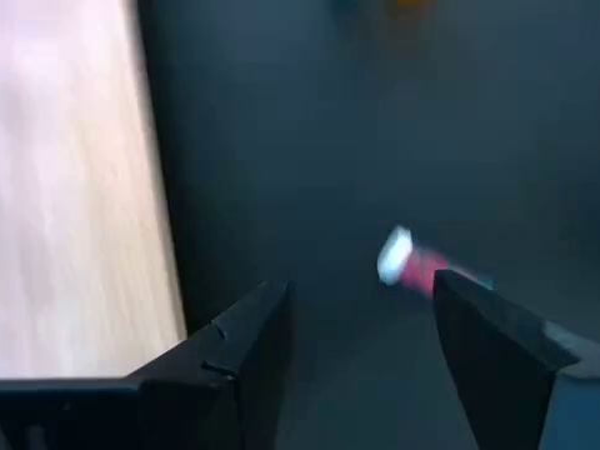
<question>what is distance of the red bottle at (419, 265) to the camera
Report lengths in mm. Use a full sentence.</question>
<answer>The red bottle at (419, 265) appears at a camera distance of 242 millimeters.</answer>
<question>If you stretched a string from the spot at pixel (123, 248) straight to the red bottle at (419, 265), how long would it be, in mm? Use a full sentence.</question>
<answer>Measured in 3D, the distance from the spot at pixel (123, 248) to the red bottle at (419, 265) is 166 millimeters.</answer>
<question>what is distance between the spot at pixel (424, 25) and the spot at pixel (228, 154)
Report lengths in mm. Use a full sentence.</question>
<answer>A straight line from the spot at pixel (424, 25) to the spot at pixel (228, 154) would be 152 millimeters long.</answer>
<question>Next, the distance between the spot at pixel (309, 35) and the spot at pixel (6, 389). Report lengths in mm. Use a full sentence.</question>
<answer>The Euclidean distance from the spot at pixel (309, 35) to the spot at pixel (6, 389) measures 264 millimeters.</answer>
